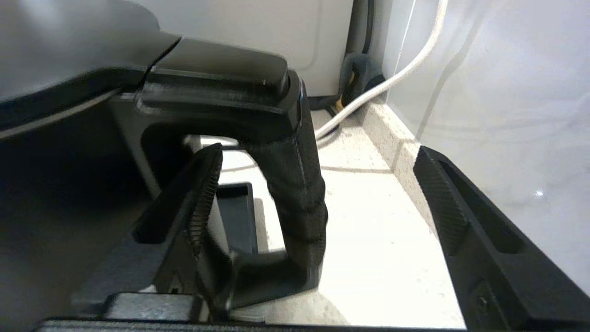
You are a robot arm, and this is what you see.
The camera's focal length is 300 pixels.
In the real scene, the spot at pixel (370, 139) and the spot at pixel (303, 233) are separated by 27.8 cm, point to point.
From where the picture was taken, the spot at pixel (224, 281) is about 16.5 cm away.
Comparing the spot at pixel (370, 139) with the spot at pixel (374, 218), the nearer to the camera is the spot at pixel (374, 218).
